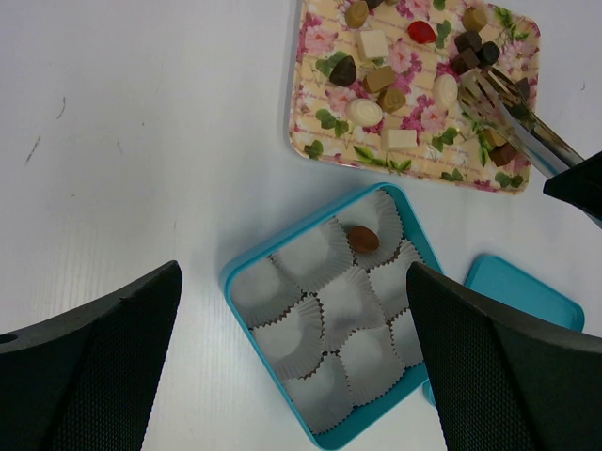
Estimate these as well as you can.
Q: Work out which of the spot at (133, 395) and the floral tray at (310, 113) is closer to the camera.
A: Pretty sure it's the spot at (133, 395).
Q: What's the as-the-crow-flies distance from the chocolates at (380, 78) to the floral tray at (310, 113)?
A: I get 0.078 m.
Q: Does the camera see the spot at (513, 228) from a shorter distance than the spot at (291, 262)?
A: no
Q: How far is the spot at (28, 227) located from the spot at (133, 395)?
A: About 0.261 m.
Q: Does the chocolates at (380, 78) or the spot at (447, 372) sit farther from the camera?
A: That's the chocolates at (380, 78).
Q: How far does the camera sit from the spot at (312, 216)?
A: Depth: 0.348 m.
